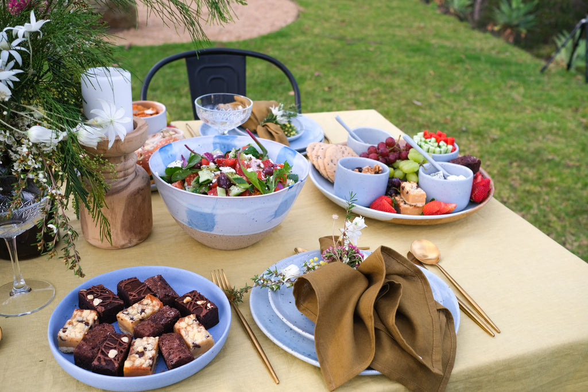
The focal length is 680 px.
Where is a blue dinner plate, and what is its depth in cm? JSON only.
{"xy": [300, 326], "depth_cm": 82.6}
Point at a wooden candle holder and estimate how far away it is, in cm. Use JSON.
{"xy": [122, 193], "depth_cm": 94.5}
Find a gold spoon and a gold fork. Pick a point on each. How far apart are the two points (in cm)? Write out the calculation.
Gold spoon: pixel (433, 259), depth ≈ 99.2 cm
Gold fork: pixel (227, 288), depth ≈ 89.9 cm
Gap in the image plane ≈ 29.3 cm
Depth gap = 99.2 - 89.9 = 9.3 cm
Total distance = sqrt(gap in the image plane^2 + depth gap^2) = sqrt(29.3^2 + 9.3^2) = 30.7 cm
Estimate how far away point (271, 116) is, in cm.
134.5
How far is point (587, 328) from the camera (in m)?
0.882
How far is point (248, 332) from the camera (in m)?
0.835
